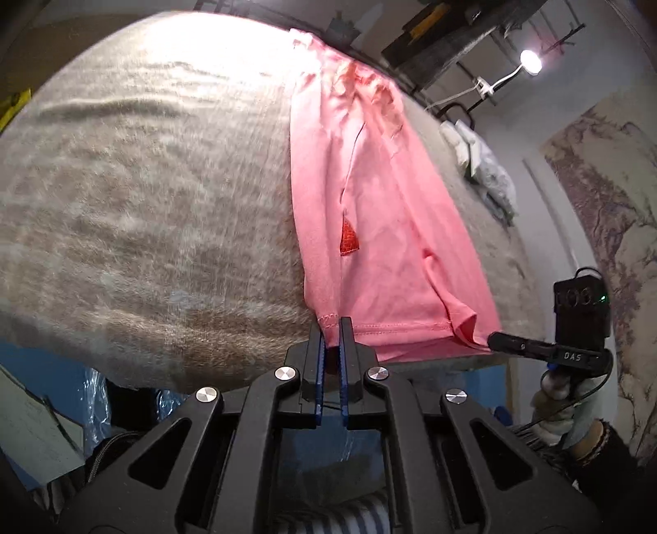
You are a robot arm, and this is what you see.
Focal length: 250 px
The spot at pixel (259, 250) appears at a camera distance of 165 mm.
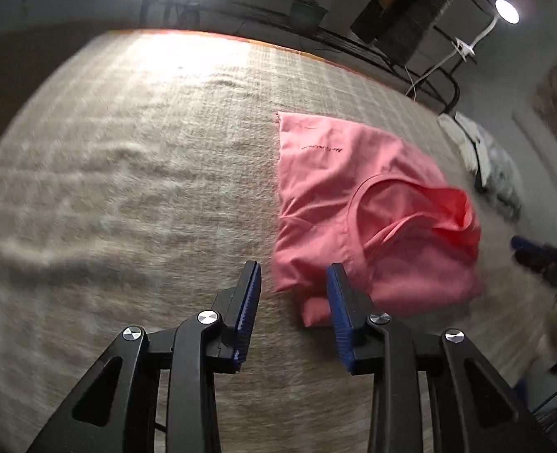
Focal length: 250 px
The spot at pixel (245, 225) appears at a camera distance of 201 mm.
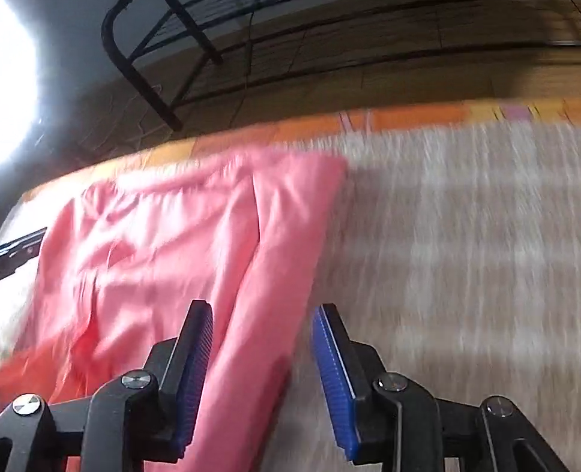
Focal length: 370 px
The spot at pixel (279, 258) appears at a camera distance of 165 mm.
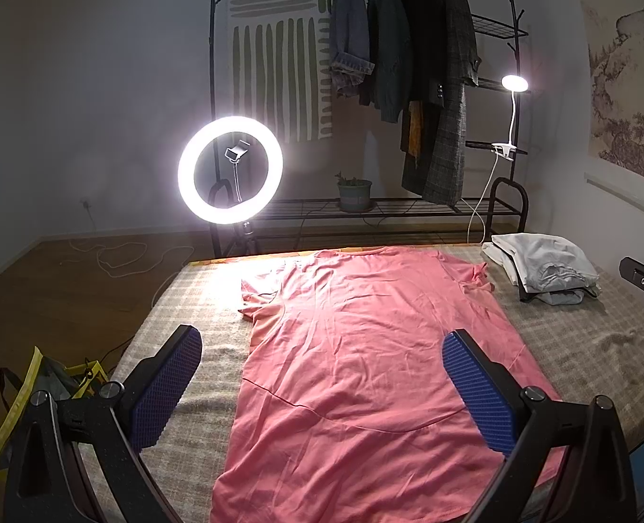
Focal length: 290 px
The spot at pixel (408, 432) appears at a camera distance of 293 mm.
